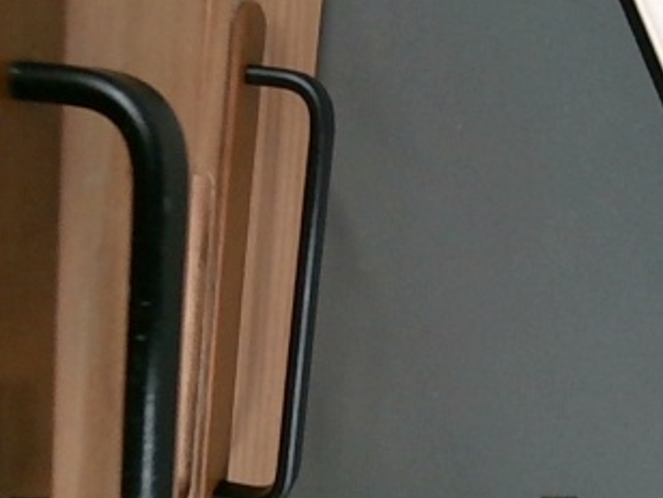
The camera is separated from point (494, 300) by 422 millimeters.
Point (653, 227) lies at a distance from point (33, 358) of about 313 millimeters.
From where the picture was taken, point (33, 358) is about 177 millimeters away.
